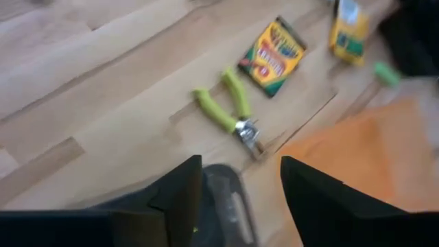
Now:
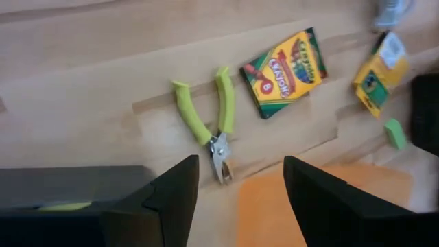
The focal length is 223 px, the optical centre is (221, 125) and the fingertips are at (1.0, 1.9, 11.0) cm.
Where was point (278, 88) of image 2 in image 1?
[273, 69]
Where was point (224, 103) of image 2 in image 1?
[237, 94]
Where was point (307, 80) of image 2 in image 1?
[293, 55]
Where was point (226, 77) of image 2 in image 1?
[231, 73]
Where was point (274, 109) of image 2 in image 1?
[276, 87]
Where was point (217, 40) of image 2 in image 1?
[213, 49]
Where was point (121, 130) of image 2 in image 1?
[166, 141]
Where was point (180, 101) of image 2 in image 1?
[205, 103]
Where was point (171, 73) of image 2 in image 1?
[188, 86]
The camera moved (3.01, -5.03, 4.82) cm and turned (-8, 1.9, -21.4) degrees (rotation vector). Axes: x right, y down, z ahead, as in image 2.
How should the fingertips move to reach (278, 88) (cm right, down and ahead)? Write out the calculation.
Same point in image 1: (273, 69)
Lens distortion: small
Corrected for the turn = (273, 69) rotated by (8, -1.9, 21.4) degrees = (290, 59)
Disparity in y = 59 − 88 = -29 px
Pixels from centre = 59 − 125 = -66 px
Depth = (focal length × move down − pixels from centre × move ahead) ÷ disparity = (223 × (-5.03) − (-66) × 4.82) ÷ (-29) = (-1121.69 − (-318.12)) ÷ (-29) = -803.57 ÷ (-29) = 27.7 cm
Right of the camera ≈ 7.2 cm
Down from the camera ≈ -4.7 cm
Offset = (right, down, depth) − fingertips = (7.2, -4.7, 27.7) − (1.0, 1.9, 11.0) = (6.2, -6.6, 16.7) cm
Between the fingers? no
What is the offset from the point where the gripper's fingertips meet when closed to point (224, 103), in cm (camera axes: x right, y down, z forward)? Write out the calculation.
Same point in image 1: (237, 94)
Lens distortion: small
Corrected for the turn = (237, 94) rotated by (8, -1.9, 21.4) degrees = (246, 69)
Disparity in y = 69 − 103 = -34 px
Pixels from centre = 69 − 125 = -56 px
Depth = (focal length × move down − pixels from centre × move ahead) ÷ disparity = (223 × (-5.03) − (-56) × 4.82) ÷ (-34) = (-1121.69 − (-269.92)) ÷ (-34) = -851.77 ÷ (-34) = 25.1 cm
Right of the camera = (x − centre x) × depth ÷ focal length = (224 − 221) × 25.1 ÷ 223 = 0.3 cm
Down from the camera = (y − centre y) × depth ÷ focal length = (103 − 125) × 25.1 ÷ 223 = -2.5 cm
Offset = (right, down, depth) − fingertips = (0.3, -2.5, 25.1) − (1.0, 1.9, 11.0) = (-0.7, -4.4, 14.1) cm
Between the fingers? no
